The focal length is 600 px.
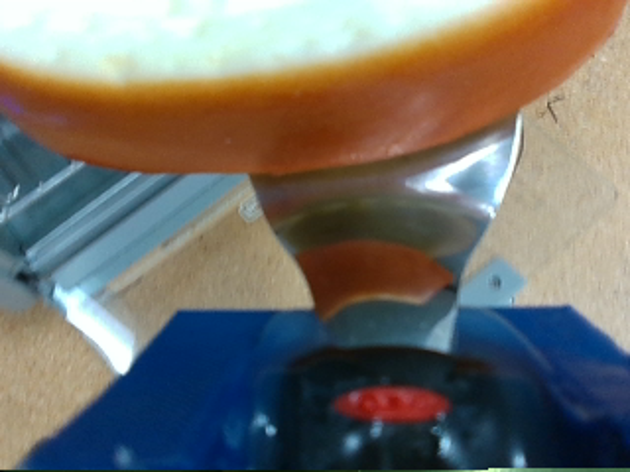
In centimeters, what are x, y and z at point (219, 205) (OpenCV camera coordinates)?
(-6.6, -1.8, 37.7)

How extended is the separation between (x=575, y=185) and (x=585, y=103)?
0.066 metres

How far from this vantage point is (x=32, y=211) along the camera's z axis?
318 mm

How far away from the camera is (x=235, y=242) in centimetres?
41.0

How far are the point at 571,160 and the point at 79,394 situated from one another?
1.183ft

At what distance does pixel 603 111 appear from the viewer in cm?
42.8

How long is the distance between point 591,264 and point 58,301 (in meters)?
0.325

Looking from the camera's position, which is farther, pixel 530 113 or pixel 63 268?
pixel 530 113

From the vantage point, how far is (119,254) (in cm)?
33.9

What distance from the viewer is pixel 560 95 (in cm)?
43.5

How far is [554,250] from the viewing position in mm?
396

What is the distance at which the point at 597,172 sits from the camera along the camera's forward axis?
413 mm

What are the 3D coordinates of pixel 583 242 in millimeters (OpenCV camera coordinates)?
(170, 5, 397)

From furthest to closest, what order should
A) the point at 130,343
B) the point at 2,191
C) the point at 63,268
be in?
the point at 130,343
the point at 63,268
the point at 2,191

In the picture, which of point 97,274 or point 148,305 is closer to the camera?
point 97,274

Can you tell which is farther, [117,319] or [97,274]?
[117,319]

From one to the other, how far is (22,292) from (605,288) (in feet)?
1.132

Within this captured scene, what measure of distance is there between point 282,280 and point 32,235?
0.498 feet

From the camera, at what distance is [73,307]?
0.334 meters

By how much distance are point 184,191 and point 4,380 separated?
0.177 m

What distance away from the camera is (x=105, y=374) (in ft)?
1.274

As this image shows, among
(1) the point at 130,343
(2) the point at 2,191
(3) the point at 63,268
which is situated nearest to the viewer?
(2) the point at 2,191

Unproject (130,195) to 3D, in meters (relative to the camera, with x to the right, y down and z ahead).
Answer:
(-0.108, -0.022, 0.337)
